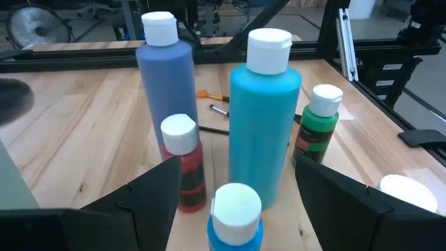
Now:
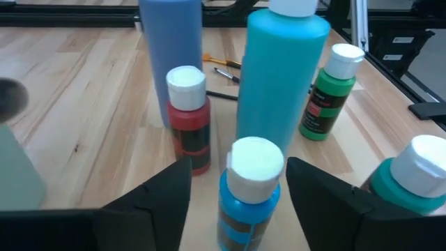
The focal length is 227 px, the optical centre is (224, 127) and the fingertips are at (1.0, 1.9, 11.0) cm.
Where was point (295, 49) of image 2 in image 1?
[271, 102]
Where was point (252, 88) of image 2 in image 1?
[237, 133]
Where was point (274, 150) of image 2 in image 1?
[253, 196]
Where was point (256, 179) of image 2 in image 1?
[237, 224]
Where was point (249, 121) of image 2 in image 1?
[238, 163]
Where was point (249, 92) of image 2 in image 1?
[235, 137]
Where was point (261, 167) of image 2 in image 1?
[241, 212]
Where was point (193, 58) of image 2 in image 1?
[186, 104]
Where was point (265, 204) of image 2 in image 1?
[250, 245]
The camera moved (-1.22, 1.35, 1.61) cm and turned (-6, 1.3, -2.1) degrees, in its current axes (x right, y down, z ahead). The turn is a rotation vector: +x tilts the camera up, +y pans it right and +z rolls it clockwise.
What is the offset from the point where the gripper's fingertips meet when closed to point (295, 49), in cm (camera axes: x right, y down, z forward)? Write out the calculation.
Match in image 1: (271, 102)
Lens distortion: small
Corrected for the turn = (271, 102) rotated by (6, -1.3, 2.1) degrees = (268, 79)
Parallax in y = 79 − 49 = 30 px
Pixels from centre = 79 − 127 = -48 px
Depth = (focal length × move down − pixels from centre × move ahead) / parallax = (227 × 1.35 − (-48) × 1.61) / 30 = (306.45 − (-77.28)) / 30 = 383.73 / 30 = 12.8 cm
Right of the camera = (x − centre x) × depth / focal length = (295 − 224) × 12.8 / 227 = 4.0 cm
Down from the camera = (y − centre y) × depth / focal length = (49 − 127) × 12.8 / 227 = -4.4 cm
Offset = (right, down, depth) − fingertips = (4.0, -4.4, 12.8) − (1.0, 1.9, 11.0) = (3.0, -6.3, 1.8) cm
Between the fingers? no
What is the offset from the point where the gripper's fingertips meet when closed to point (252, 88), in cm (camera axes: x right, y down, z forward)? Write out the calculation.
Match in image 1: (237, 133)
Lens distortion: small
Corrected for the turn = (237, 133) rotated by (6, -1.3, 2.1) degrees = (232, 110)
Parallax in y = 110 − 88 = 22 px
Pixels from centre = 110 − 127 = -17 px
Depth = (focal length × move down − pixels from centre × move ahead) / parallax = (227 × 1.35 − (-17) × 1.61) / 22 = (306.45 − (-27.37)) / 22 = 333.82 / 22 = 15.2 cm
Right of the camera = (x − centre x) × depth / focal length = (252 − 224) × 15.2 / 227 = 1.9 cm
Down from the camera = (y − centre y) × depth / focal length = (88 − 127) × 15.2 / 227 = -2.6 cm
Offset = (right, down, depth) − fingertips = (1.9, -2.6, 15.2) − (1.0, 1.9, 11.0) = (0.9, -4.5, 4.2) cm
Between the fingers? no
